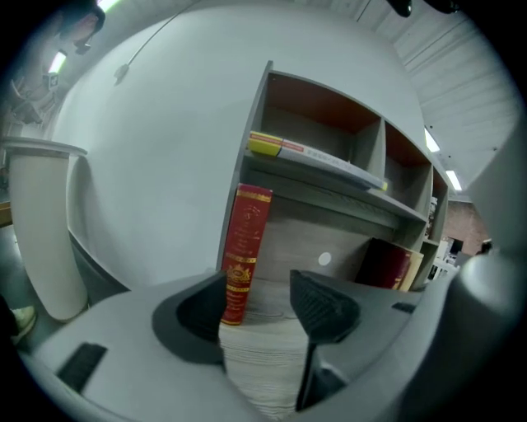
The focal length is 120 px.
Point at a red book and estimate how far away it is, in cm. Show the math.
Position in the image: (244, 248)
Endpoints: (225, 251), (256, 258)
Apparent size = √((256 − 225)² + (258 − 251)²) = 32 px
True size ≈ 4.9 cm
Distance = focal length × true size ÷ apparent size = 120 × 4.9 ÷ 32 = 18.4 cm
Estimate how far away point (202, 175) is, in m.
0.218
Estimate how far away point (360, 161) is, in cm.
28.5
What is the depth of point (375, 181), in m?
0.173
